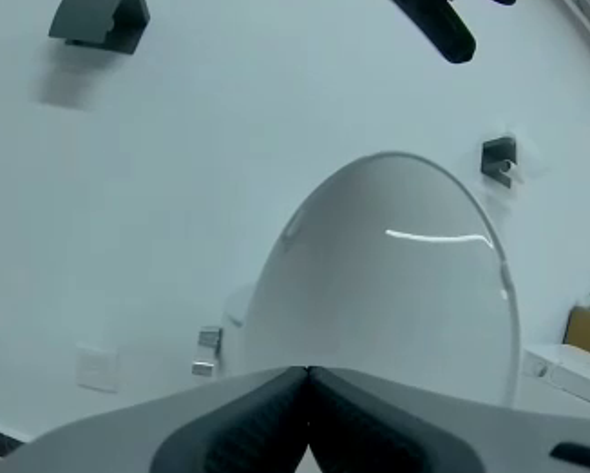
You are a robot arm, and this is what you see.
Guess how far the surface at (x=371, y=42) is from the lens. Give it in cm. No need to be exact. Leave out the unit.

65

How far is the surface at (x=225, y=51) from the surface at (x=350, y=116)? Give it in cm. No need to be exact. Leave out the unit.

34

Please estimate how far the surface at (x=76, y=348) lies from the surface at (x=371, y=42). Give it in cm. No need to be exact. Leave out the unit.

105

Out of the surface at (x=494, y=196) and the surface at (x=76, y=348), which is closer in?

surface at (x=76, y=348)

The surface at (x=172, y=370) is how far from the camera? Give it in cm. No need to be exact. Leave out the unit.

53

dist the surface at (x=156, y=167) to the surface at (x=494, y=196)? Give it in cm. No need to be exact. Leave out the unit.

99

